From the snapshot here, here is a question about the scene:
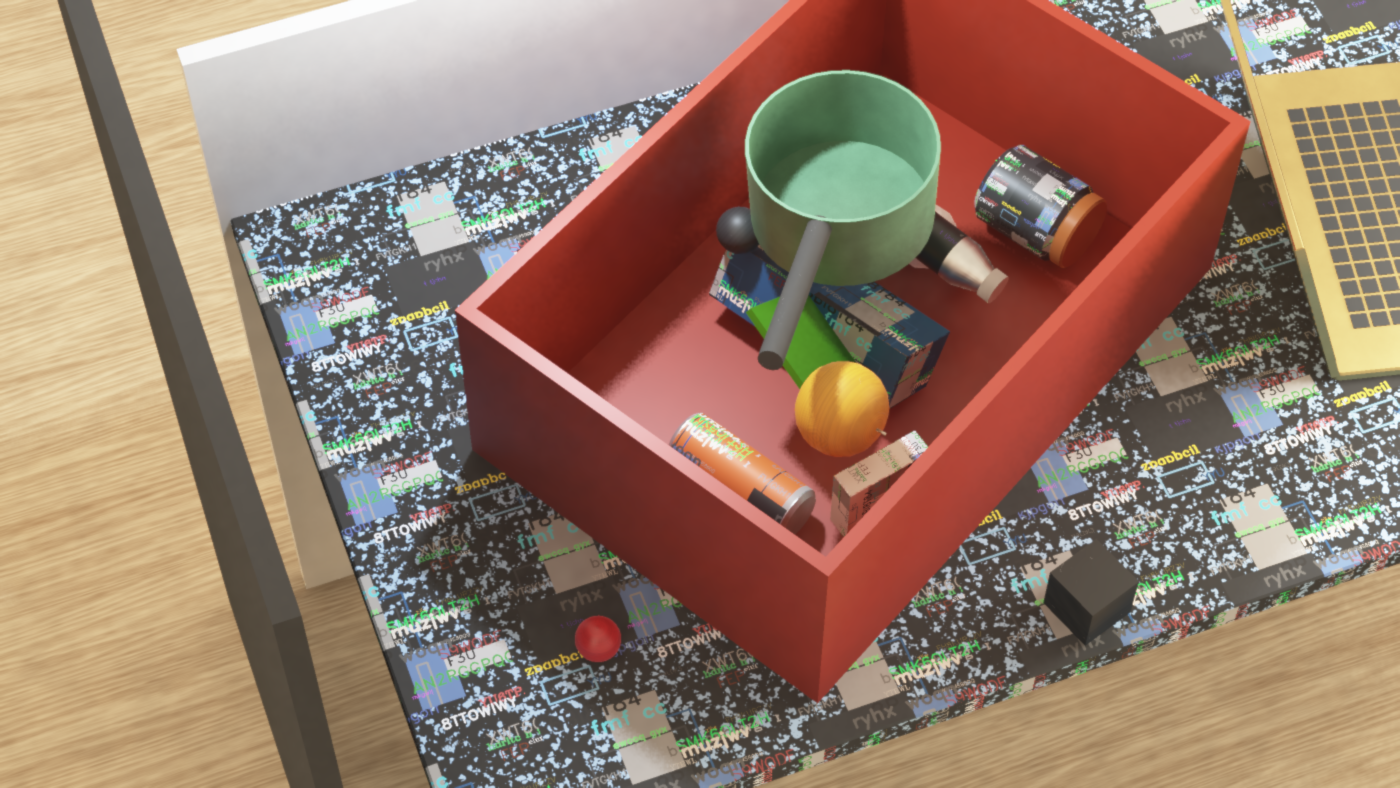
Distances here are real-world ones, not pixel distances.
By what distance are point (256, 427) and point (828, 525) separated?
3.685 ft

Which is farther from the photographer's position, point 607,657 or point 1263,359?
point 1263,359

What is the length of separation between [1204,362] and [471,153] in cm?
73.2

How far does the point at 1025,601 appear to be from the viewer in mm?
2419

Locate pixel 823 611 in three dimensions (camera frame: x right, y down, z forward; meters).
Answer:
(0.100, 0.176, 2.230)

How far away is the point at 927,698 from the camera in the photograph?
2367 mm

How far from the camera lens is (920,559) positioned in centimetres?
237.0

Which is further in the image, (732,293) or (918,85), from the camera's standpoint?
(918,85)

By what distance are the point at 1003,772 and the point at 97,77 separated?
4.803 feet

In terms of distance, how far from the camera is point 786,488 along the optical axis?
241.7 centimetres

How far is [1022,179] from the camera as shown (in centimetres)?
257.1

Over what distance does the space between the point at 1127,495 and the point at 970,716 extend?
0.734m

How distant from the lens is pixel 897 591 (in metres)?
2.368

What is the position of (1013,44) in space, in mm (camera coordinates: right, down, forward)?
(292, -325, 2569)

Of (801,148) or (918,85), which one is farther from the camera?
(918,85)

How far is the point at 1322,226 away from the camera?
8.628 ft

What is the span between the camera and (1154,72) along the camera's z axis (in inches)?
97.04
